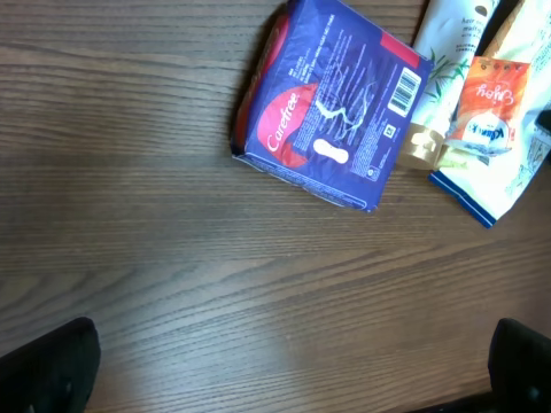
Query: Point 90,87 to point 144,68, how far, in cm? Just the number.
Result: 4.0
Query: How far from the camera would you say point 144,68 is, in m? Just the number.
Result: 0.273
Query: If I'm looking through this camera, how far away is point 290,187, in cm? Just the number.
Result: 32.7
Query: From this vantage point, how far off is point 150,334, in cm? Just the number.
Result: 31.8
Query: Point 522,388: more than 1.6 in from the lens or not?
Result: yes
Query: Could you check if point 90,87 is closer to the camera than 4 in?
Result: no
